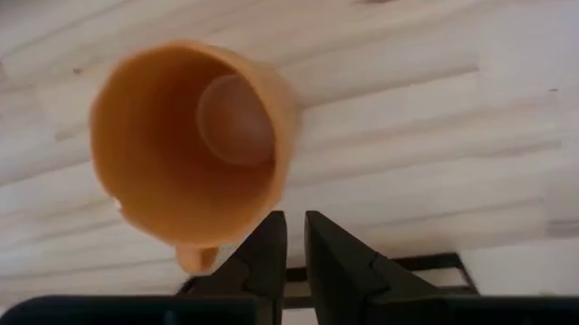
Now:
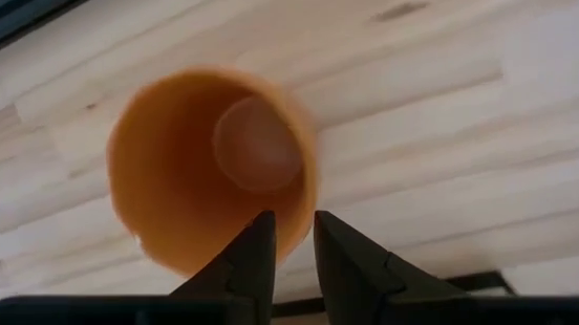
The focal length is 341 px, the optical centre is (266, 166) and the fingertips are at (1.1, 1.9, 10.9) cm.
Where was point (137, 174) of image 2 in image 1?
[119, 143]
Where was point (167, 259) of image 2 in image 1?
[146, 225]
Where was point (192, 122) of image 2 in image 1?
[174, 95]
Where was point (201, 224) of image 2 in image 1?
[181, 194]
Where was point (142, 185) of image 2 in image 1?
[123, 153]
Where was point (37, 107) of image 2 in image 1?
[25, 66]
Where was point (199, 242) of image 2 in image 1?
[179, 210]
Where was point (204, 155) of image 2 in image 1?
[186, 128]
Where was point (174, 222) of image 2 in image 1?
[154, 190]
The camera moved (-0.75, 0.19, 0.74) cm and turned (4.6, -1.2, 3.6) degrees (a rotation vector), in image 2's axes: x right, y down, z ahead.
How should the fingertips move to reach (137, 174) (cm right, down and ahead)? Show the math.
In image 1: (119, 143)
Lens distortion: small
Corrected for the turn = (119, 143) rotated by (-4.6, 1.2, -3.6) degrees = (127, 179)
Shift in x = 127 - 137 = -10 px
Pixels from centre = 127 - 266 = -139 px
Depth = (focal length · move right - pixels from centre · move ahead) / shift = (341 · (-0.75) - (-139) · 0.74) / (-10) = (-255.75 - (-102.86)) / (-10) = -152.89 / (-10) = 15.3 cm
Right of the camera = (x - centre x) · depth / focal length = (137 - 266) · 15.3 / 341 = -5.8 cm
Down from the camera = (y - centre y) · depth / focal length = (174 - 166) · 15.3 / 341 = 0.4 cm
Offset = (right, down, depth) - fingertips = (-5.8, 0.4, 15.3) - (1.1, 1.9, 10.9) = (-6.9, -1.5, 4.4) cm
If I closed now, would that point be between the fingertips? no
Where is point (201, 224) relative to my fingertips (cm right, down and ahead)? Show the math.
In image 1: (181, 194)
Lens distortion: small
Corrected for the turn = (181, 194) rotated by (-4.6, 1.2, -3.6) degrees = (190, 227)
Shift in x = 190 - 201 = -11 px
Pixels from centre = 190 - 266 = -76 px
Depth = (focal length · move right - pixels from centre · move ahead) / shift = (341 · (-0.75) - (-76) · 0.74) / (-11) = (-255.75 - (-56.24)) / (-11) = -199.51 / (-11) = 18.1 cm
Right of the camera = (x - centre x) · depth / focal length = (201 - 266) · 18.1 / 341 = -3.5 cm
Down from the camera = (y - centre y) · depth / focal length = (224 - 166) · 18.1 / 341 = 3.1 cm
Offset = (right, down, depth) - fingertips = (-3.5, 3.1, 18.1) - (1.1, 1.9, 10.9) = (-4.6, 1.2, 7.2) cm
If I closed now, would that point be between the fingertips? no
